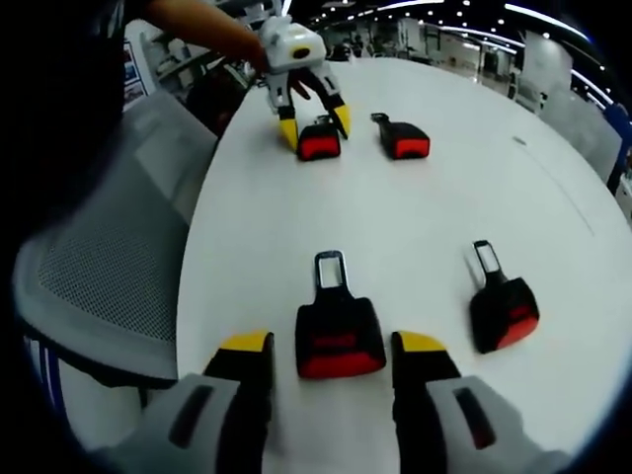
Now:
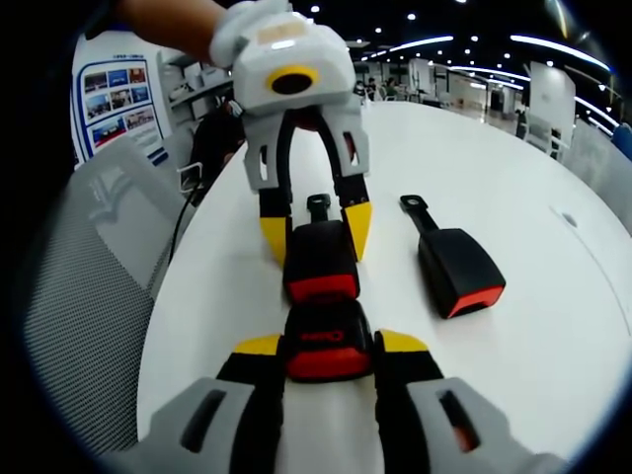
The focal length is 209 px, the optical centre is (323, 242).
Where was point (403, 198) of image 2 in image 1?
[373, 115]
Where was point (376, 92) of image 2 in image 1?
[363, 49]
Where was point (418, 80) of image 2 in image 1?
[407, 38]
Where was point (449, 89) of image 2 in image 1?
[440, 47]
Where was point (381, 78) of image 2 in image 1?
[369, 35]
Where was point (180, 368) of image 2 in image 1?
[231, 207]
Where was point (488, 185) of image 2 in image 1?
[443, 112]
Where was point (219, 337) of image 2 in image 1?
[261, 182]
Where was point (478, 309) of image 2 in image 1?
[417, 157]
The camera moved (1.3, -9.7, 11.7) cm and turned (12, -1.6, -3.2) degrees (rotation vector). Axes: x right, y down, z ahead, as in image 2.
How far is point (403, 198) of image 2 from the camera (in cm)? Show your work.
Same point in image 1: (373, 115)
Lens distortion: too large to triangulate
Depth by eye: about 22.5 cm
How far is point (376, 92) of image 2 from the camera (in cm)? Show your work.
Same point in image 1: (363, 49)
Lens distortion: too large to triangulate
Depth by eye: about 459.6 cm
